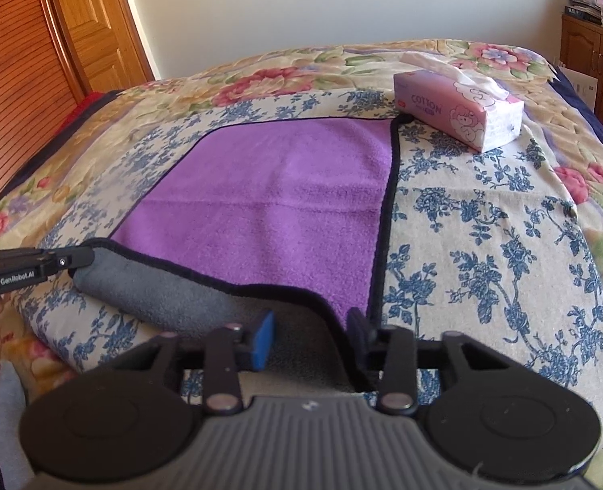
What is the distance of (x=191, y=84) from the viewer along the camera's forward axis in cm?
78.4

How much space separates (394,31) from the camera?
117.5cm

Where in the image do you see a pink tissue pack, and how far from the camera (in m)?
(458,110), 0.266 m

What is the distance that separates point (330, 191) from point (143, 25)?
6.777ft

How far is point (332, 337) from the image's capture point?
140 millimetres

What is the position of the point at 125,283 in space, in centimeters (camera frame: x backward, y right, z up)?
(-21.0, -14.3, -3.1)

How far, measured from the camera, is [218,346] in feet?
0.269

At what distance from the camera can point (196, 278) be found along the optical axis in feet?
0.691

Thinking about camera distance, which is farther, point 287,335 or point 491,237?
point 491,237

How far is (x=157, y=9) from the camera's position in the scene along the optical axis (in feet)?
4.121

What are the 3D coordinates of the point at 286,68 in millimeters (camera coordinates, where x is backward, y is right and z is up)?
(-686, -42, 466)

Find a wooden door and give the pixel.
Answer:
[89,33]

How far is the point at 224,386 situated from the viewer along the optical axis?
0.205 feet

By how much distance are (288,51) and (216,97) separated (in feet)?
1.003

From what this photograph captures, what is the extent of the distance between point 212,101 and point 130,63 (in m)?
1.419

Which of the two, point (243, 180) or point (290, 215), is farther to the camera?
point (243, 180)

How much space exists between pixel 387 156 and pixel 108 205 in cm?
36.5

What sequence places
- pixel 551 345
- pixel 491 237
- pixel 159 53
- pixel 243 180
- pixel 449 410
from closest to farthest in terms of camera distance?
1. pixel 449 410
2. pixel 551 345
3. pixel 491 237
4. pixel 243 180
5. pixel 159 53

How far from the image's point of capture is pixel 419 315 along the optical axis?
16.9 cm
